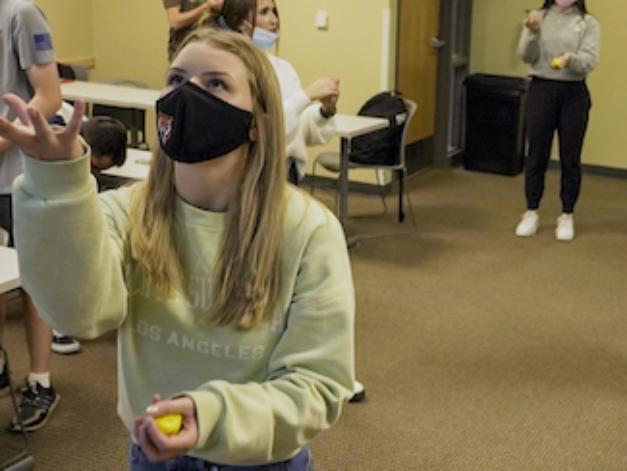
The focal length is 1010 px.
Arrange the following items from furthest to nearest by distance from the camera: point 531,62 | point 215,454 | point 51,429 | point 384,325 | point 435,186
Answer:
point 435,186, point 531,62, point 384,325, point 51,429, point 215,454

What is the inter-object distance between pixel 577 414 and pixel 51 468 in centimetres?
197

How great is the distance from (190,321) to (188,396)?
0.23 m

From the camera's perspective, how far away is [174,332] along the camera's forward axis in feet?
4.82

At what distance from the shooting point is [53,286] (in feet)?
4.35

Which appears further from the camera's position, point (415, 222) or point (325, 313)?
point (415, 222)

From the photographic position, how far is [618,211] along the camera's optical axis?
704cm

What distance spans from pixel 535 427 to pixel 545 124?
301 centimetres

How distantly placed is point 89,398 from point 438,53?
505cm

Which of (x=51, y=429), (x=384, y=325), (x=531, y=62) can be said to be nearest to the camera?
(x=51, y=429)

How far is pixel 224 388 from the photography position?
50.9 inches

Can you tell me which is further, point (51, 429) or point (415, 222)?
point (415, 222)

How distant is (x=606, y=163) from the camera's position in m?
8.08

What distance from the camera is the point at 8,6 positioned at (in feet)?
10.9

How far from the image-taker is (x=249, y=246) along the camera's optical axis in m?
1.41

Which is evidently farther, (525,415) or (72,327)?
(525,415)

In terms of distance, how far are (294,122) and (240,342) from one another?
202 cm

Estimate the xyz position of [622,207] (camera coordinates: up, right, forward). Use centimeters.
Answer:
(20, 218, 715)

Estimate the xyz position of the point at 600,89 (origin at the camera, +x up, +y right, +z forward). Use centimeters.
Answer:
(115, 226, 793)

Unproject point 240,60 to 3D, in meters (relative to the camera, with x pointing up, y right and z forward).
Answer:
(0.25, -0.11, 1.45)

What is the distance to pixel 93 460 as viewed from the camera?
3455 mm

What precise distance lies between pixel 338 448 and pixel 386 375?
2.27 feet

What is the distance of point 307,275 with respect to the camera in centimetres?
144
